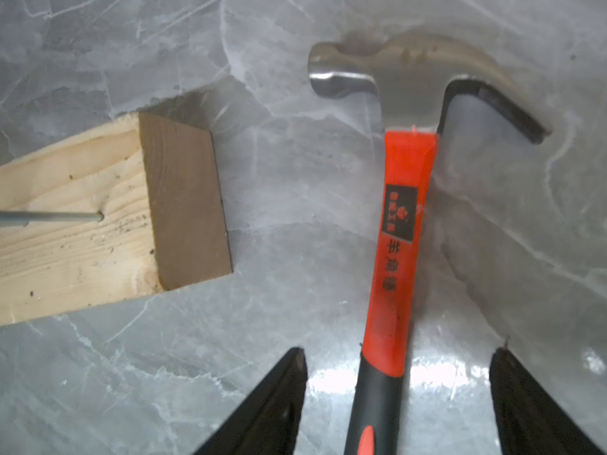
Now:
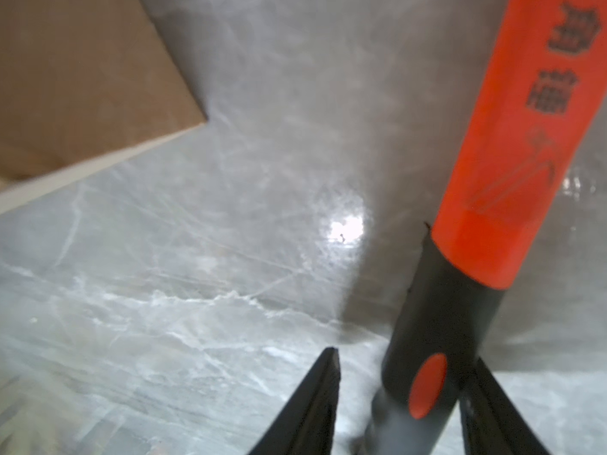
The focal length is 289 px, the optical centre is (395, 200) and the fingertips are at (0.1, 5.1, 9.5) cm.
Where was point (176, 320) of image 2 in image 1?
[163, 393]
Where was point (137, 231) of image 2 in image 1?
[172, 324]
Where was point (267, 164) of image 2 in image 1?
[252, 297]
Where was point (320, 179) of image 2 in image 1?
[275, 309]
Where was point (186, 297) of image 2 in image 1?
[178, 373]
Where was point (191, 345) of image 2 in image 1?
[163, 417]
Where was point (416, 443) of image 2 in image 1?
out of view
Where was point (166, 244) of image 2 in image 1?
[184, 334]
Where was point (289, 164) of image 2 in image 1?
[262, 298]
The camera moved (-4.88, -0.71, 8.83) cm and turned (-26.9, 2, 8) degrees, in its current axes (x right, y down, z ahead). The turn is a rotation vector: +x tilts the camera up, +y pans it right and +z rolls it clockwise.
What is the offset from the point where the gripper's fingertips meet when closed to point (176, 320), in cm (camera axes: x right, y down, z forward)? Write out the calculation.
Same point in image 1: (163, 393)
Lens distortion: small, but non-square pixels can throw off triangulation
Depth ≈ 11.6 cm
Right of the camera ≈ -8.8 cm
Down from the camera ≈ 4.5 cm
From the fingertips = (right, down, depth) - fingertips = (-8.8, 4.5, 11.6) - (0.1, 5.1, 9.5) = (-8.9, -0.6, 2.1) cm
Would closing now pinch that exact spot? no
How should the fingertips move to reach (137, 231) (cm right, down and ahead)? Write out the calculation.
Same point in image 1: (172, 324)
Lens distortion: small, but non-square pixels can throw off triangulation
Depth ≈ 9.7 cm
Right of the camera = (x - centre x) * depth / focal length = (137 - 395) * 9.7 / 289 = -8.7 cm
Down from the camera = (y - centre y) * depth / focal length = (231 - 200) * 9.7 / 289 = 1.0 cm
From the fingertips = (right, down, depth) - fingertips = (-8.7, 1.0, 9.7) - (0.1, 5.1, 9.5) = (-8.8, -4.1, 0.2) cm
Would closing now pinch that exact spot? no
